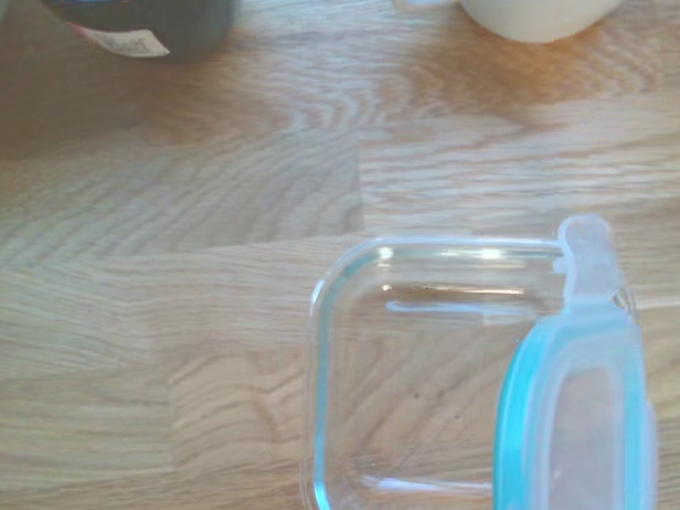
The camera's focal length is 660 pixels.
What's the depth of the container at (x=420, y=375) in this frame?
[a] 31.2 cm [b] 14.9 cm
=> a
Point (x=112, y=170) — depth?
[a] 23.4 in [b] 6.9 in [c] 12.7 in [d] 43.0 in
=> c
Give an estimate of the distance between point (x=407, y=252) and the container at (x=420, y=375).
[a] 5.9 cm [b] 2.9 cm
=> a
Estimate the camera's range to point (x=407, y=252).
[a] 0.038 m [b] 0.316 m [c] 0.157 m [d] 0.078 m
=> b
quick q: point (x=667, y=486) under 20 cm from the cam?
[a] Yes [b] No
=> b
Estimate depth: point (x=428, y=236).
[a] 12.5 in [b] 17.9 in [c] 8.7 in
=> a
